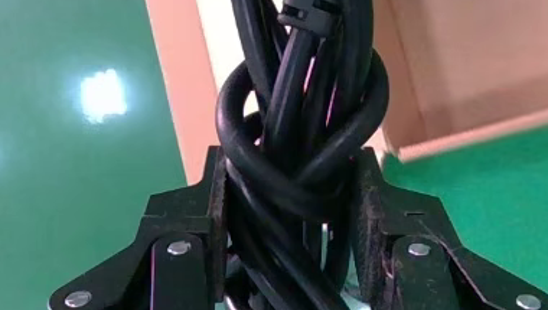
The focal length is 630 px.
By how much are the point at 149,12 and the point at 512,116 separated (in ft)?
1.104

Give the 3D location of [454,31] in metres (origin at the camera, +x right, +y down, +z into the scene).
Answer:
(0.121, -0.083, 0.426)

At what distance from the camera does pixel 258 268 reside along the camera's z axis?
149 mm

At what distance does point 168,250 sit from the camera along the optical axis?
4.68 inches

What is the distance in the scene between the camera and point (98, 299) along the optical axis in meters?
0.109

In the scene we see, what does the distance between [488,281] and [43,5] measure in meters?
0.648

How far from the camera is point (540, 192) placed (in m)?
0.408

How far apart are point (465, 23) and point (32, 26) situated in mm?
473

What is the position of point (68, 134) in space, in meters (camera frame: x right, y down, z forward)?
(-0.221, -0.021, 0.666)

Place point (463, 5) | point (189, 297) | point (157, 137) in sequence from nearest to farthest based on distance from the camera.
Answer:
point (189, 297)
point (463, 5)
point (157, 137)

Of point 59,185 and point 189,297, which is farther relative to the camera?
point 59,185

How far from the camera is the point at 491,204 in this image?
425 millimetres

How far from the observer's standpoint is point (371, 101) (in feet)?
0.481

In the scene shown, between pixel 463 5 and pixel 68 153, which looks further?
pixel 68 153

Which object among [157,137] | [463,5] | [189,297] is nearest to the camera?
[189,297]

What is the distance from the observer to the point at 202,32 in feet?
1.823

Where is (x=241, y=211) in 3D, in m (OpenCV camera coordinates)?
(-0.008, 0.013, 0.150)

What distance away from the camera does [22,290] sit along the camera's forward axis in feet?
2.429

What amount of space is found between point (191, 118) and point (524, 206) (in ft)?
0.938

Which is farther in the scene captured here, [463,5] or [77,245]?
[77,245]

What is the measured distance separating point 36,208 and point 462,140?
50.6cm

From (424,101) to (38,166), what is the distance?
0.454 metres

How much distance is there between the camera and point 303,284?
5.85 inches
